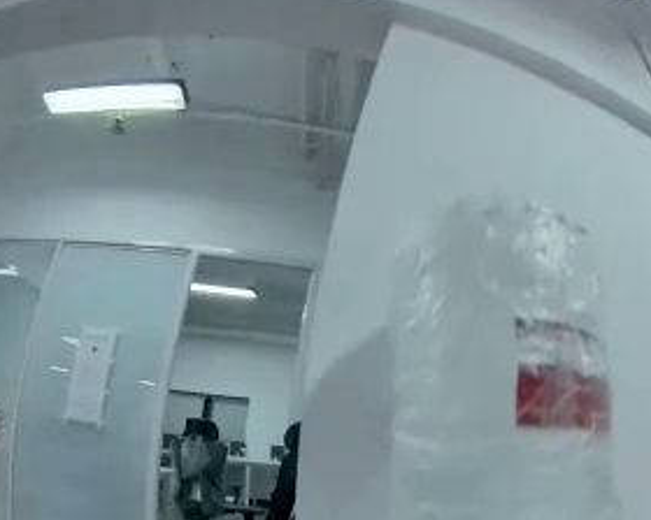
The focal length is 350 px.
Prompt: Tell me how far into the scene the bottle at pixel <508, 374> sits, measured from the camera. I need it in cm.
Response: 24.3

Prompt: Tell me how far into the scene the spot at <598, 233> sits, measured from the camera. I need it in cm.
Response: 65.0

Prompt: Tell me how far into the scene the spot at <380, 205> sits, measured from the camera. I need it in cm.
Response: 64.7

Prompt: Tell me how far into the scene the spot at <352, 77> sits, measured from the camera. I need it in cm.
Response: 238.2

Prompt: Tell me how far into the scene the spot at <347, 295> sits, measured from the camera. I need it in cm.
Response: 56.4

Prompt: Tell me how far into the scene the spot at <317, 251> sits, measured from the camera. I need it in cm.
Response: 272.0

